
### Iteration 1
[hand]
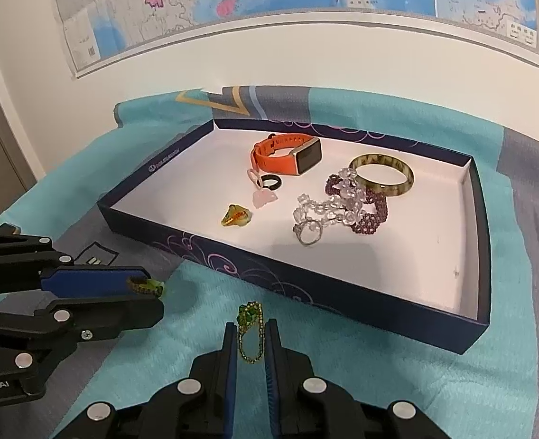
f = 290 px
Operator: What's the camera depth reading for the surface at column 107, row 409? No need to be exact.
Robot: 6cm
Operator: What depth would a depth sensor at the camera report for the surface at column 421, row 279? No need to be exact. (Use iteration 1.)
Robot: 16cm
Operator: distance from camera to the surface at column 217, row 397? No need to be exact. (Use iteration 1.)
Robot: 7cm

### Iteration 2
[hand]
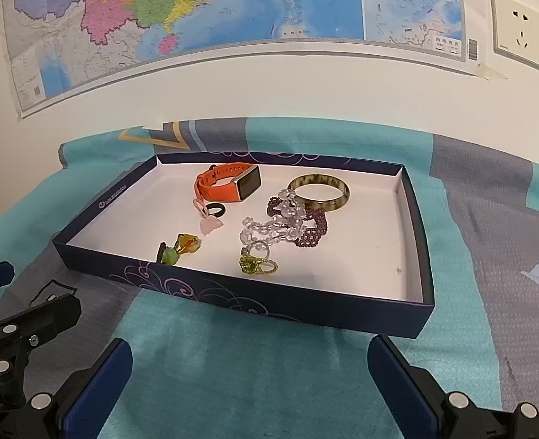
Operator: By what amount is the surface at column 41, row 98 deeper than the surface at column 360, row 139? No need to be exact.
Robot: 12cm
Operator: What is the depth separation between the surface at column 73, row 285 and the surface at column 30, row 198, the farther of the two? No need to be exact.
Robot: 18cm
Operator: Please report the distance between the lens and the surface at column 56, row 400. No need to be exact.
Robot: 5cm
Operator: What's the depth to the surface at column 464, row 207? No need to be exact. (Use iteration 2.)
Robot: 26cm
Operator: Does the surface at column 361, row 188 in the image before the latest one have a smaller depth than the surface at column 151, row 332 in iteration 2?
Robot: No
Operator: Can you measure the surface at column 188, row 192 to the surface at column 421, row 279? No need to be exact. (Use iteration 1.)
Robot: 21cm
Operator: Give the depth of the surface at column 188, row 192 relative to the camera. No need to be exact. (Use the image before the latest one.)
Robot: 27cm
